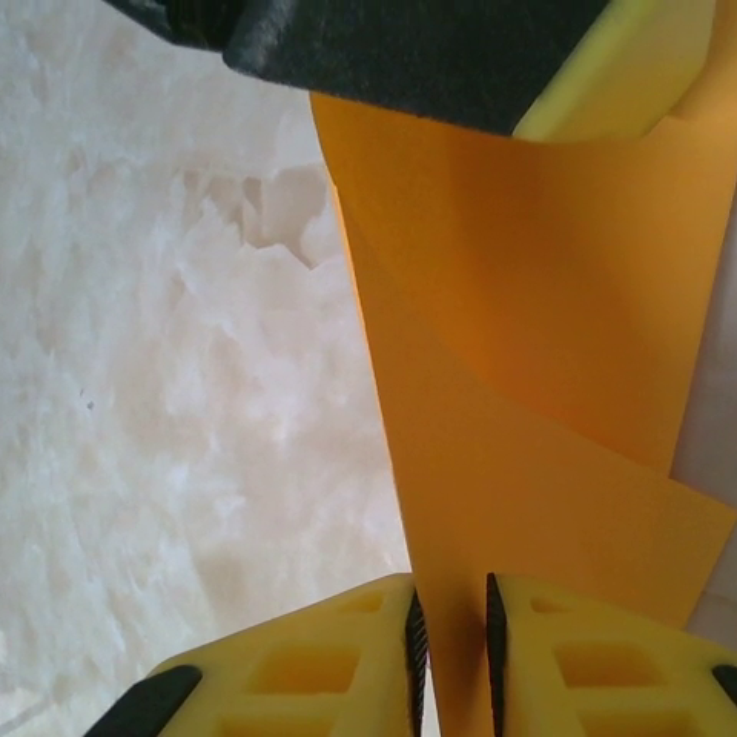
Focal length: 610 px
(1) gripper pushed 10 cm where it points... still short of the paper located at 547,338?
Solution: nope
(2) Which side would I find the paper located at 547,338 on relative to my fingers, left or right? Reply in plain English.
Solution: Horizontally, the paper located at 547,338 is offset from the gripper to the right.
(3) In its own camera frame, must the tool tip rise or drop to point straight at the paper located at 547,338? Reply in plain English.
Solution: In this camera frame, the fingers aim at the paper located at 547,338 once they move up.
